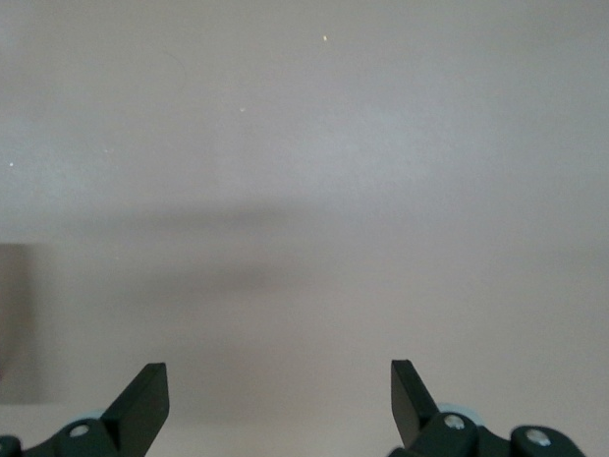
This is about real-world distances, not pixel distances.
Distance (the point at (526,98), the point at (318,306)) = 41.4 cm
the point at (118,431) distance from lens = 11.3 cm
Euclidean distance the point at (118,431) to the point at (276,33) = 51.9 cm
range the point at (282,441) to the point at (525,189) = 52.8 cm
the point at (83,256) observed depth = 55.9 cm
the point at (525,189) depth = 53.8 cm
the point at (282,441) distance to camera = 59.3 cm
